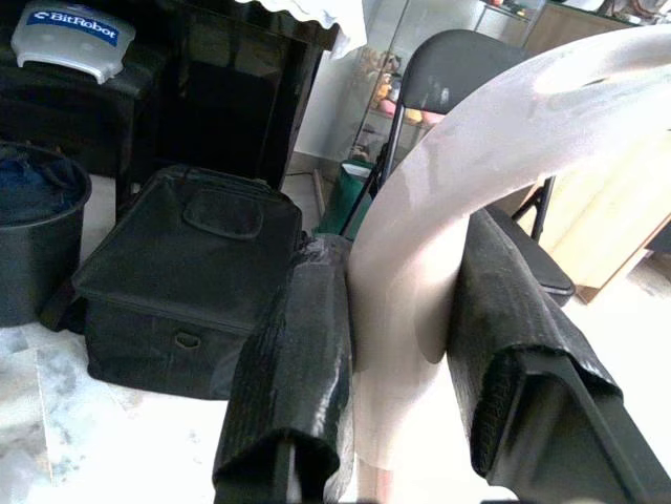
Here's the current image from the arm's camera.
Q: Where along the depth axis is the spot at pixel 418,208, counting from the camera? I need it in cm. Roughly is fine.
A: From the lens, the spot at pixel 418,208 is about 6 centimeters away.
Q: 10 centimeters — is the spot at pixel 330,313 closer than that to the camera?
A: yes
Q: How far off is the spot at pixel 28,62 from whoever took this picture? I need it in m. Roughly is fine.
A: The spot at pixel 28,62 has a depth from the camera of 0.74 meters.
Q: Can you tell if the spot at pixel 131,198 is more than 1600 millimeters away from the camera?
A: no
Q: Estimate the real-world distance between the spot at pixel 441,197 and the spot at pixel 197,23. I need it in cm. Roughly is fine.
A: The spot at pixel 441,197 and the spot at pixel 197,23 sit about 118 centimeters from each other.
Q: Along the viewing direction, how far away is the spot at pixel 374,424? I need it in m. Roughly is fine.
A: The spot at pixel 374,424 sits 0.09 meters from the camera.
